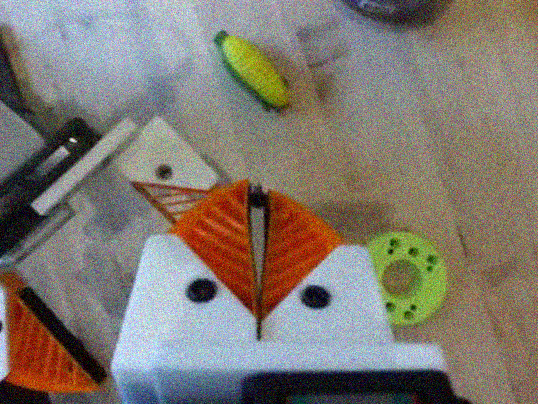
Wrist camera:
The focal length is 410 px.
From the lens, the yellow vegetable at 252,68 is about 15.6 inches away.
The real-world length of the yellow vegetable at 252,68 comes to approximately 3.9 inches.
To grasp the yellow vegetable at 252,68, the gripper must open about 1.4 inches.
